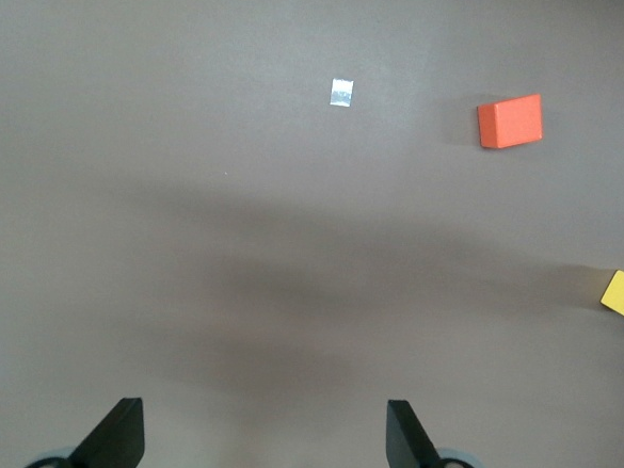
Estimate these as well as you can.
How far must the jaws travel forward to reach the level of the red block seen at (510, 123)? 30.9cm
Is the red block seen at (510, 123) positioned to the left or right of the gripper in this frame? right
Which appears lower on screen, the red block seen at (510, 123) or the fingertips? the fingertips
